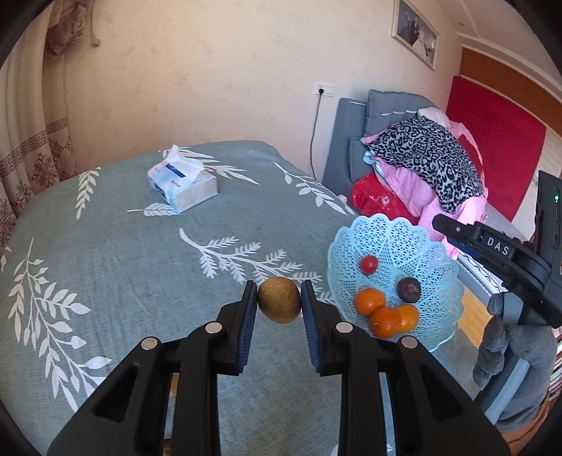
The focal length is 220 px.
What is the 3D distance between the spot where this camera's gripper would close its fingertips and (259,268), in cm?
17.1

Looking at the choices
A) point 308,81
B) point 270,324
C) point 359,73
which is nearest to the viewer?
point 270,324

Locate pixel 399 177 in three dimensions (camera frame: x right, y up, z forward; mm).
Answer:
(781, 353, 1216)

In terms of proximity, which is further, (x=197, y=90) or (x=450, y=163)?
(x=450, y=163)

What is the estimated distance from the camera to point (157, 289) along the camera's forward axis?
0.245 meters

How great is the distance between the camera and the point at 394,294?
0.277 metres

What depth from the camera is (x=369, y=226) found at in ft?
1.042

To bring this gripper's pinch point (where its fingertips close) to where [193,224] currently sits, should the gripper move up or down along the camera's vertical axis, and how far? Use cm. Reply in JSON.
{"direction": "up", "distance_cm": 4.7}

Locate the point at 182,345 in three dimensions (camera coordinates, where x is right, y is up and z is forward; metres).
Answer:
(-0.033, -0.039, 0.062)

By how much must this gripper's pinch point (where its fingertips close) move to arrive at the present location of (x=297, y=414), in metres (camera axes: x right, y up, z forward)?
(0.019, -0.147, 0.027)

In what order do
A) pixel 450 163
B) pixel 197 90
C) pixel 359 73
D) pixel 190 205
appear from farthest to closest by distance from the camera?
pixel 359 73 > pixel 450 163 > pixel 197 90 > pixel 190 205

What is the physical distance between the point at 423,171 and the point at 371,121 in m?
0.577

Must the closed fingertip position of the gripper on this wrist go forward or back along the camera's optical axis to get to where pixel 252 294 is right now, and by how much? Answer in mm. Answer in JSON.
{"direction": "back", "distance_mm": 25}

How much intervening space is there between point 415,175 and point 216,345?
139.2 centimetres

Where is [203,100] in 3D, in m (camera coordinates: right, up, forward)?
(-0.393, 0.686, 0.934)

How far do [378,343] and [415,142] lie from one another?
5.258 ft

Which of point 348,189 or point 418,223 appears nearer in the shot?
point 418,223

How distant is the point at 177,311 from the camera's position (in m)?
0.230

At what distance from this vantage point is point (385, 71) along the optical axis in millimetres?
1334

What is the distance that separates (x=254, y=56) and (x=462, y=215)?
144.1 cm

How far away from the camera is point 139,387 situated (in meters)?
0.040

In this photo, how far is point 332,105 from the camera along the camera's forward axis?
4.439ft

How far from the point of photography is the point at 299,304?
12.3 centimetres

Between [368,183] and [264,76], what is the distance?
992 mm

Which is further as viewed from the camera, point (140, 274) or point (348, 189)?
point (348, 189)

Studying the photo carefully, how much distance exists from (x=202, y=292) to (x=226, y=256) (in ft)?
0.216

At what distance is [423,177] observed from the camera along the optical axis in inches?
40.97
